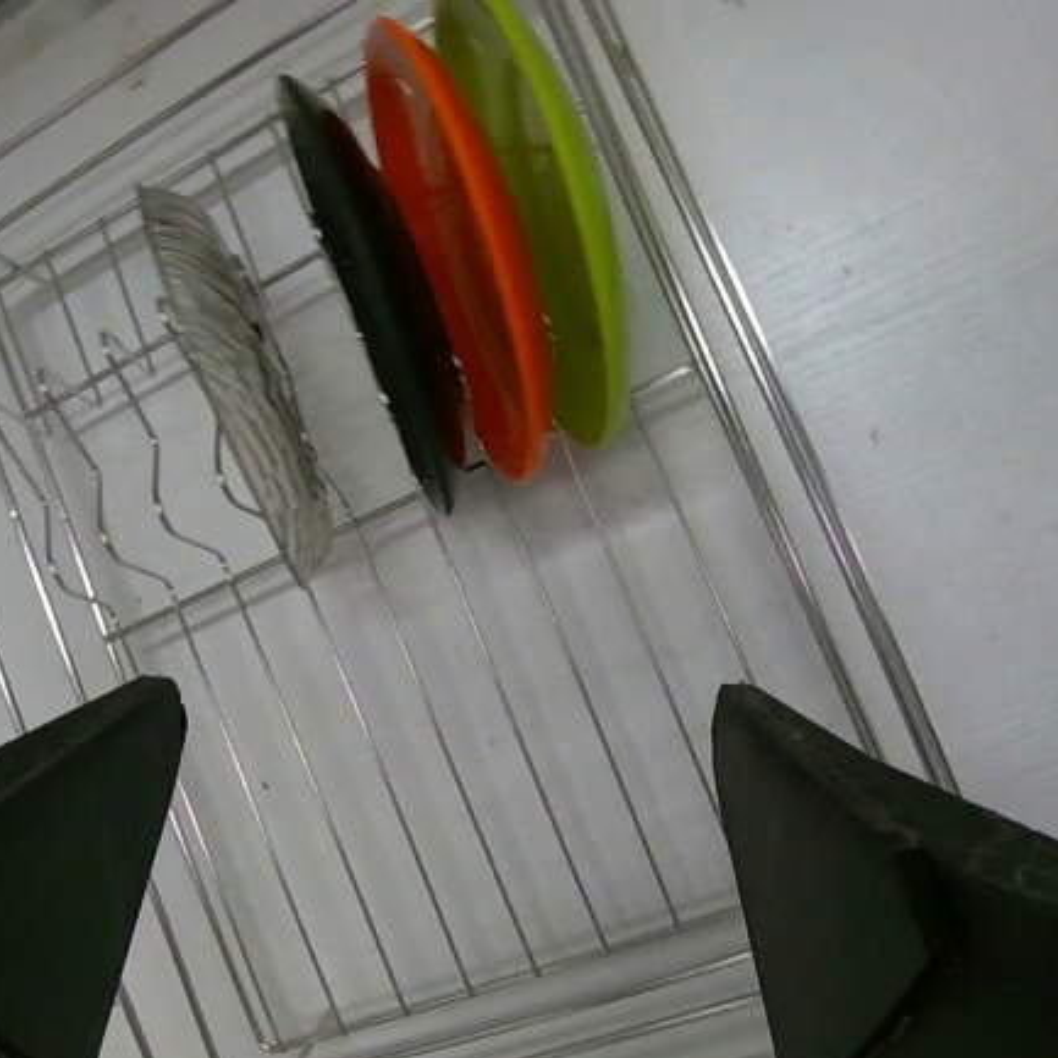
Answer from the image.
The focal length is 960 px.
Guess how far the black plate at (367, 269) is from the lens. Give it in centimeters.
About 26.0 cm
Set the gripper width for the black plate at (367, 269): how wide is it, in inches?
About 0.9 in
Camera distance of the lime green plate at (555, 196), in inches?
About 9.8 in
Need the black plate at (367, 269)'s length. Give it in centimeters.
About 11.9 cm
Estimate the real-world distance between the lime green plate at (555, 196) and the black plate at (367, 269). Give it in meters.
About 0.054 m
